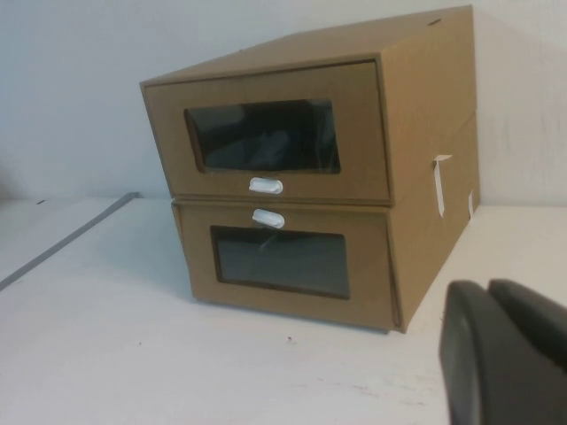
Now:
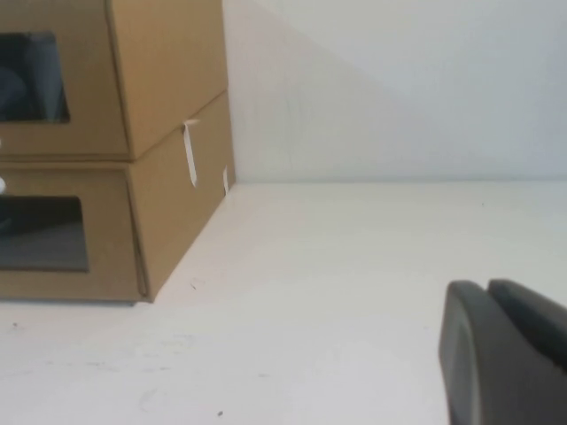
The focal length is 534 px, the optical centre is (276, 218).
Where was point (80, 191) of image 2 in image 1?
[345, 230]
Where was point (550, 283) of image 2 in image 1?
out of view
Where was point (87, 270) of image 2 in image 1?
[348, 298]
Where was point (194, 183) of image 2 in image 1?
[442, 214]
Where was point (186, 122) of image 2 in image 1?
[437, 158]
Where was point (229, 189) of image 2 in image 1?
[474, 211]
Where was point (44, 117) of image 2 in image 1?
[318, 168]
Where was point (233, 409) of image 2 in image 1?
out of view
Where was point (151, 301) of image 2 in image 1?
[404, 331]
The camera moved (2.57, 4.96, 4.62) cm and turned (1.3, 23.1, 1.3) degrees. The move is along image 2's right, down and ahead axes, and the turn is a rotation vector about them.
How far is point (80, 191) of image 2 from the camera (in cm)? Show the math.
In image 1: (345, 230)
Lens distortion: small
With the camera's turn undone = (345, 230) rotated by (-1.3, -23.1, -1.3) degrees = (126, 244)
Disparity in y = 244 - 191 = 53 px
Pixels from centre = 244 - 218 = 26 px
Depth = (focal length * move down - pixels from centre * move ahead) / disparity = (534 * 4.96 - 26 * 4.62) / 53 = (2648.64 - 120.12) / 53 = 2528.52 / 53 = 47.7 cm
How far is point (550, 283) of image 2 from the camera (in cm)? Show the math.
In image 1: out of view, so can't triangulate
Depth ~ 50.7 cm
